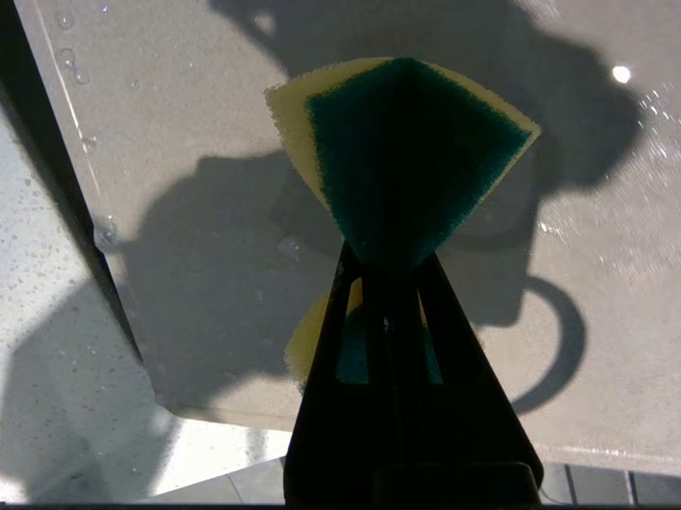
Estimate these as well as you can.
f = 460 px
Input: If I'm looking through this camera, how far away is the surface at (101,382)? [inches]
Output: Around 12.7 in.
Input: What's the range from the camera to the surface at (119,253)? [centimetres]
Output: Its depth is about 28.3 cm.
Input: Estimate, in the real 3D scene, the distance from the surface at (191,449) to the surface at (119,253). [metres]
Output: About 0.158 m.
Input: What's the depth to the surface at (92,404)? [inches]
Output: I'd say 12.8 in.
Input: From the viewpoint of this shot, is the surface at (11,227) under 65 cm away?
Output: Yep
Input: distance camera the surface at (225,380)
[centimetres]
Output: It's about 30.2 cm away.
